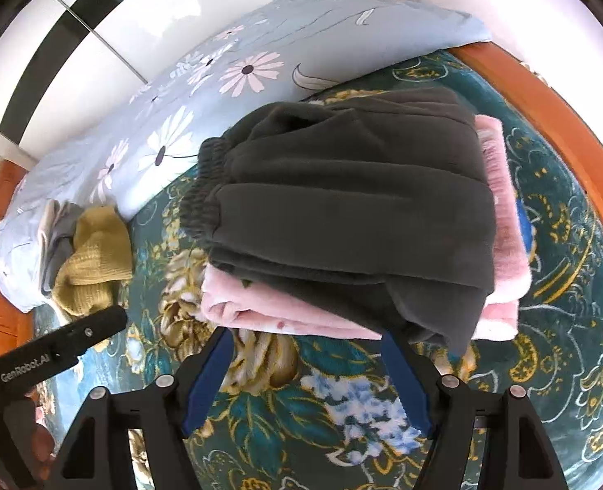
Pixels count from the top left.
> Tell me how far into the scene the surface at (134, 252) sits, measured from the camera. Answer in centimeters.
Maybe 42.4 centimeters.
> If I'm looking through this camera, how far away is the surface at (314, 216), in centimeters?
Close to 15.3 centimeters.
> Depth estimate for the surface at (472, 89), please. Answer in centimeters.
27.0 centimeters or so.
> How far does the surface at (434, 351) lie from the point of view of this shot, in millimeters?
Its depth is about 200 millimeters.
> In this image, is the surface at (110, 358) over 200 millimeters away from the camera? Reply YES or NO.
YES
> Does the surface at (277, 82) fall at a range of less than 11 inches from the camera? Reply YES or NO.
NO
